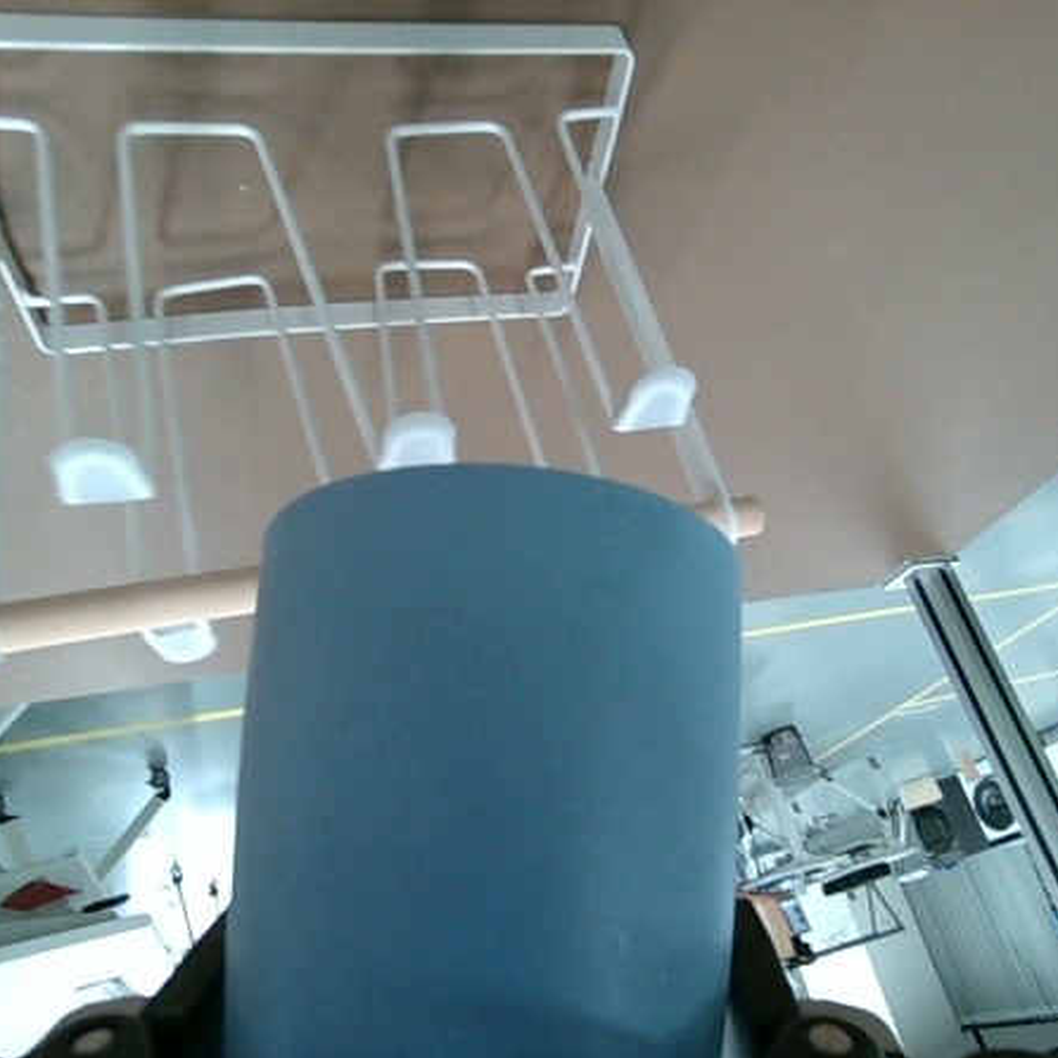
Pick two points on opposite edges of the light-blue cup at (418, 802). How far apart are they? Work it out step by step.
Physical size ≈ 6.6 cm
Endpoints: (238, 798), (733, 811)
Size in the image = √((733 - 238)² + (811 - 798)²) = 495 px
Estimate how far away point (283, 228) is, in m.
0.366
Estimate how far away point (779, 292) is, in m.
0.488
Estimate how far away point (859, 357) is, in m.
0.566
